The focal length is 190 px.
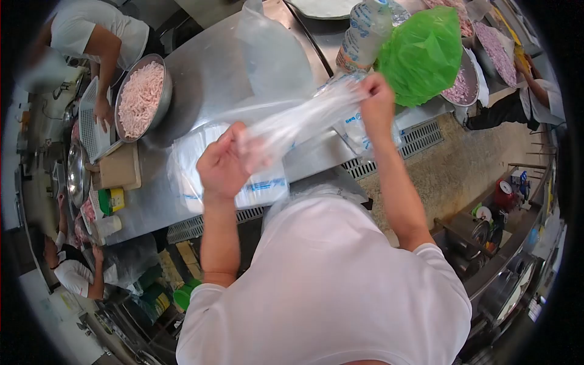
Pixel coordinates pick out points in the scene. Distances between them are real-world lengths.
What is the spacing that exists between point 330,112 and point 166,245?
2.233 metres

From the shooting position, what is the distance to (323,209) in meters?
0.368

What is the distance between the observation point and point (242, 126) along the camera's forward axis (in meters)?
0.246

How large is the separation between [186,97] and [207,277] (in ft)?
1.985

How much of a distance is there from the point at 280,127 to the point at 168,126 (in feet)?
1.996

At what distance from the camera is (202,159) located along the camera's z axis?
0.804ft

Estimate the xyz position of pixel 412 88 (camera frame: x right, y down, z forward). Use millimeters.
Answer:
(260, -181, 285)

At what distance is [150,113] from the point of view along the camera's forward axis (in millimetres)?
484

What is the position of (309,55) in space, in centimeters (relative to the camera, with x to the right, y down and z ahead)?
(7.6, -38.7, 50.0)

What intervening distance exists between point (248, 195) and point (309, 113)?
37.4 cm

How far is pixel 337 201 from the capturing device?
0.389 metres

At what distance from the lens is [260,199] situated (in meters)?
0.566

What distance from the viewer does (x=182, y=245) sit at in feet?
5.086

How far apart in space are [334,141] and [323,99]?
10.97 inches

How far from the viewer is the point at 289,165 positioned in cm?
54.3

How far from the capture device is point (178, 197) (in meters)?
0.531

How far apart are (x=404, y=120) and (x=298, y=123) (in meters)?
0.407

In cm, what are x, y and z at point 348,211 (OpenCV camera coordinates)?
(12.8, 7.1, 35.9)
